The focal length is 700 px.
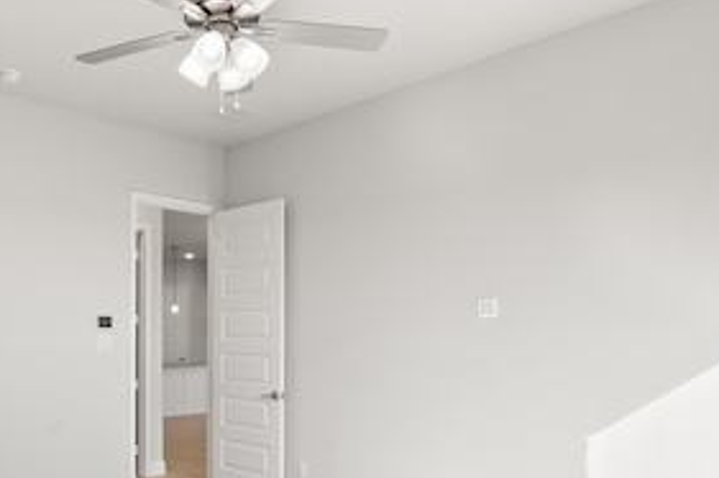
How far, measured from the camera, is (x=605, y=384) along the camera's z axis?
3701mm

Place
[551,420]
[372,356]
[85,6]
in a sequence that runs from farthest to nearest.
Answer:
[372,356]
[551,420]
[85,6]

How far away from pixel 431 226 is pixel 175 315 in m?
7.53

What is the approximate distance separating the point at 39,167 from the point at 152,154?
3.08 ft

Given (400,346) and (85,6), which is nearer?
(85,6)

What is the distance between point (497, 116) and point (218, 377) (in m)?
2.75

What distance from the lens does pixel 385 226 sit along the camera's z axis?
15.4 ft

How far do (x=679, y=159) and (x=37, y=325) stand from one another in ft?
12.1

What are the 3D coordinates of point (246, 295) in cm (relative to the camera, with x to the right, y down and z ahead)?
(-87, 44, 524)

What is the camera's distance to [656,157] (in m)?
3.73

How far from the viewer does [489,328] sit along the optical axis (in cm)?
413

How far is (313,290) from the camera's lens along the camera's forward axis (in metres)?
5.00

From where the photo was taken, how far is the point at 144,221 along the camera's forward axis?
6.45 metres

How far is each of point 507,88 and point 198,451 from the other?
17.4 ft

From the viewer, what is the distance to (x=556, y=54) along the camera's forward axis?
411 centimetres

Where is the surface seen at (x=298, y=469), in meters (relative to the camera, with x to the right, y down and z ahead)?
(-0.45, 1.68, 4.90)

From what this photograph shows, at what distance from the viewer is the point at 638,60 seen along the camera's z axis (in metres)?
3.84

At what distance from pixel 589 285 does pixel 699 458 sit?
3.11ft

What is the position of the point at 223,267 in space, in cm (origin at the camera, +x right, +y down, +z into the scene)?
(-109, 23, 542)

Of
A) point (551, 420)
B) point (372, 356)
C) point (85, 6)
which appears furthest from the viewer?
point (372, 356)

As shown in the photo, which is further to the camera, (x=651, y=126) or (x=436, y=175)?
(x=436, y=175)

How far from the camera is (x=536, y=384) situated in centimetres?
392
